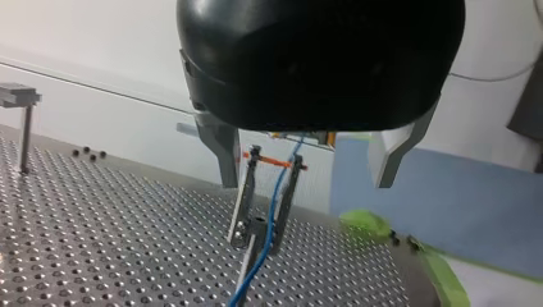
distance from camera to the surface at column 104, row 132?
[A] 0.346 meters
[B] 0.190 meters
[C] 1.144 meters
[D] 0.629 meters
C
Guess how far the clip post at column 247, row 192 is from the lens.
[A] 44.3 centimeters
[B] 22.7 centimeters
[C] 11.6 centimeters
B
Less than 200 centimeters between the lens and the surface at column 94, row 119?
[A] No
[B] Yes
B
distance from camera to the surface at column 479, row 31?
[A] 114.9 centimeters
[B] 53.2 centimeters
A
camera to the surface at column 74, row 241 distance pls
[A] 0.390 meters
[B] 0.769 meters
A
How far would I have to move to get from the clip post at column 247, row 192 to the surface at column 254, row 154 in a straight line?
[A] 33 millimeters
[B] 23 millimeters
B
